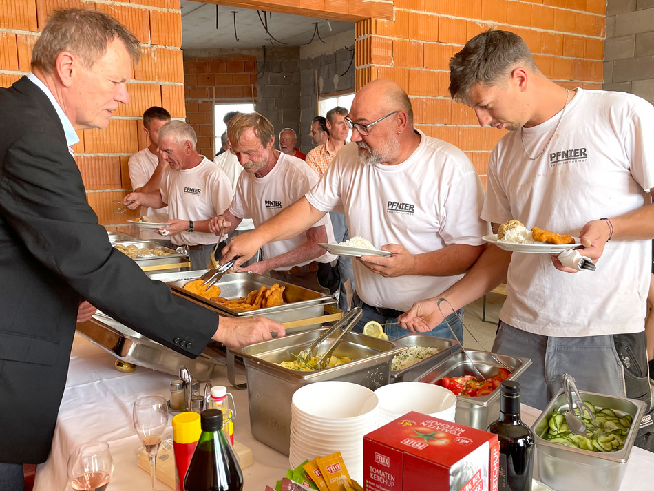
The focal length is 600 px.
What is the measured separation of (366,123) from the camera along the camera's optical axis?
7.04 ft

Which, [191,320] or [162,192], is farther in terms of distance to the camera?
[162,192]

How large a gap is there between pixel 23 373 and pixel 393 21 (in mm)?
4287

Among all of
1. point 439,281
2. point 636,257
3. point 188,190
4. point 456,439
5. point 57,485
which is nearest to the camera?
point 456,439

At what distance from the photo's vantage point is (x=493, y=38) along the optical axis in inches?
69.9

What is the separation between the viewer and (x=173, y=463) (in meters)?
1.18

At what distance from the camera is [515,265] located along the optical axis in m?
1.96

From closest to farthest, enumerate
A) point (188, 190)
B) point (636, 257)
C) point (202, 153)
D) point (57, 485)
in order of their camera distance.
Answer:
1. point (57, 485)
2. point (636, 257)
3. point (188, 190)
4. point (202, 153)

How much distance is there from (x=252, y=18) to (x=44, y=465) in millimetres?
6694

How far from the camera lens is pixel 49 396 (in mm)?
1408

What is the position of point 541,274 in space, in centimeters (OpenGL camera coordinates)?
(65, -9, -185)

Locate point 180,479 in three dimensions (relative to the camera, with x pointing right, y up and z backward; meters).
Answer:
(-0.24, -0.38, -0.97)

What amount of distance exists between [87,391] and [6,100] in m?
0.82

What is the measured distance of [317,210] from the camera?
97.1 inches

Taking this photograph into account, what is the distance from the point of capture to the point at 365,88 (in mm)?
2213

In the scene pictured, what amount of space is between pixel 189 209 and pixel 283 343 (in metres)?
2.50

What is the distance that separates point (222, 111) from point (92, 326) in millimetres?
7973

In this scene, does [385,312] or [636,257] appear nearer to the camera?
[636,257]

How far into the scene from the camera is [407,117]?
219 centimetres

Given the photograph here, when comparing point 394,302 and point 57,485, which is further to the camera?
point 394,302

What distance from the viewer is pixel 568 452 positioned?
104cm

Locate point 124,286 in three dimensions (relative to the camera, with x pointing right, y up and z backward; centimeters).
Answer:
(-45, -9, -129)

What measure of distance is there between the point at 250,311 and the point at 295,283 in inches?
60.6
